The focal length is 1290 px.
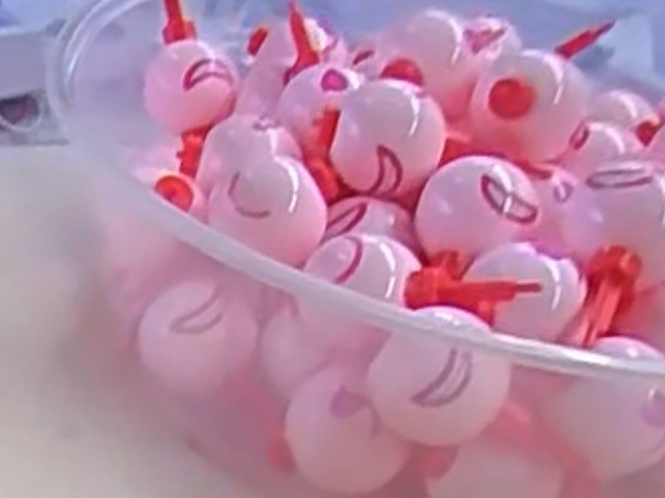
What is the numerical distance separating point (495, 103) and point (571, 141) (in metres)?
0.03

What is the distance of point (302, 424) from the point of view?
36.1 centimetres

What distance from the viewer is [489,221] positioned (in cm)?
37.3

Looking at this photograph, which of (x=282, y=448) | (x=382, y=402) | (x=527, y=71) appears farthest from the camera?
(x=527, y=71)

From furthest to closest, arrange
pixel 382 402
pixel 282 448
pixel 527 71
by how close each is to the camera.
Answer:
pixel 527 71 > pixel 282 448 > pixel 382 402

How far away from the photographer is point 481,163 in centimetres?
38.4

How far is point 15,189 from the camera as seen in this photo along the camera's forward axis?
49.7 cm

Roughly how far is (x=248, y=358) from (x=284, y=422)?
0.077ft

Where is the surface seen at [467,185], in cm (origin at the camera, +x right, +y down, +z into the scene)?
(3.7, -1.7, 38.1)

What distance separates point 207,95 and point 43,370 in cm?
11.6

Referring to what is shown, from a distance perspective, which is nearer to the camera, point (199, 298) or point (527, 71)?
point (199, 298)

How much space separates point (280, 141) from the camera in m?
0.40

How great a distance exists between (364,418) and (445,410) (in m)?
0.03

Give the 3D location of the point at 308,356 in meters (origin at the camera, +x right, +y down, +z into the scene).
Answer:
(-0.007, 0.030, 0.366)

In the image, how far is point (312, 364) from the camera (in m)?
0.37

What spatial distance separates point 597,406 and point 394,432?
1.98 inches

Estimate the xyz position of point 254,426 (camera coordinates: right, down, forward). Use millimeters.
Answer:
(-22, 51, 368)

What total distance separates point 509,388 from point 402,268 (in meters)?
0.05

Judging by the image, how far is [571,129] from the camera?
420 mm

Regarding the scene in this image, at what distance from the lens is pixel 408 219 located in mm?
392

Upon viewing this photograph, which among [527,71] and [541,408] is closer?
[541,408]

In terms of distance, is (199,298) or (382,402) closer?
(382,402)

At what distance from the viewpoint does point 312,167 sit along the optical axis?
390 millimetres
